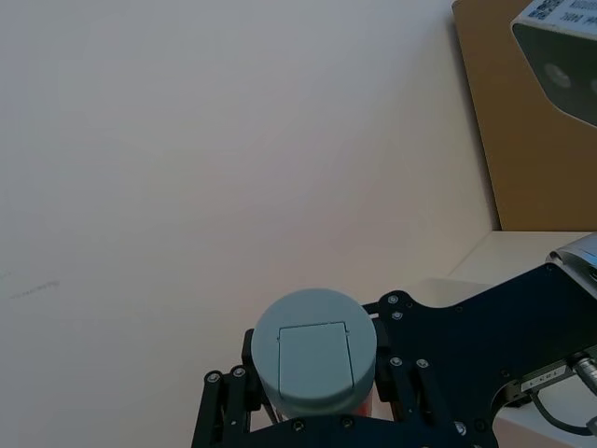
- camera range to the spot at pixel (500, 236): 849 mm.
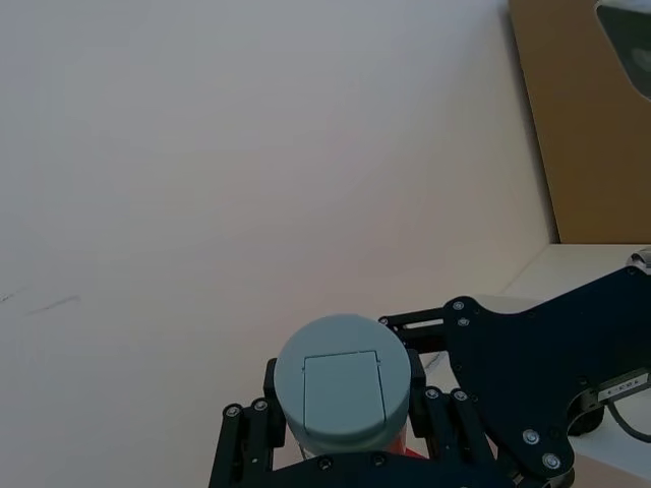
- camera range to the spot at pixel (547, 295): 700 mm.
